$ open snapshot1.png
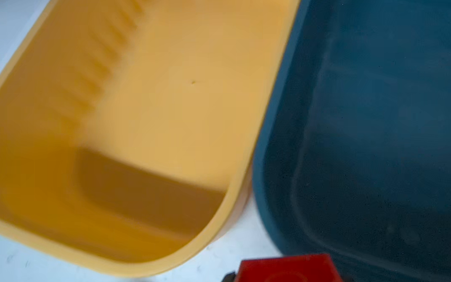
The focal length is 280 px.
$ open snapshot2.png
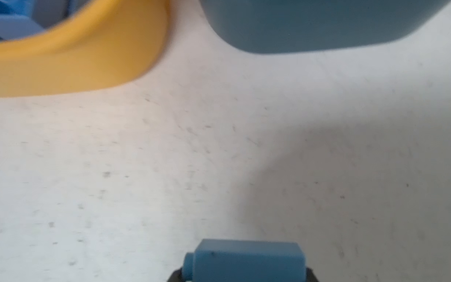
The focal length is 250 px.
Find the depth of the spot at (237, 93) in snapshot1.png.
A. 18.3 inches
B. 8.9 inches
B. 8.9 inches
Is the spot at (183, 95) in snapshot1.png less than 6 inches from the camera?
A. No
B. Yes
A. No
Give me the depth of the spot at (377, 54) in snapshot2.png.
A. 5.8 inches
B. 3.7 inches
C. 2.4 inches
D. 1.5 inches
A. 5.8 inches
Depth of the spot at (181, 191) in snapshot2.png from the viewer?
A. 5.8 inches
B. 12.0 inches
A. 5.8 inches
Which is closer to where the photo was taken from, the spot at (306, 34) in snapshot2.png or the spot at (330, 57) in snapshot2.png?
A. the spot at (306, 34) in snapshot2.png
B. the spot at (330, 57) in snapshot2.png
A. the spot at (306, 34) in snapshot2.png
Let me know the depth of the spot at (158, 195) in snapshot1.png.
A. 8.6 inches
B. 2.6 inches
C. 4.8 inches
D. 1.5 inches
A. 8.6 inches
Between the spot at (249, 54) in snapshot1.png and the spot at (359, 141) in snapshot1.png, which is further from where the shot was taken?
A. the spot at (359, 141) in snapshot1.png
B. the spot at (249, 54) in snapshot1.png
B. the spot at (249, 54) in snapshot1.png
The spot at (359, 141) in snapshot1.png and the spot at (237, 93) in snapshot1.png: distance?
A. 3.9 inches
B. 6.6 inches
A. 3.9 inches
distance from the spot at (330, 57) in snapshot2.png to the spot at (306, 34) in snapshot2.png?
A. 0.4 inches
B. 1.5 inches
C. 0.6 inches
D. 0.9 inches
B. 1.5 inches
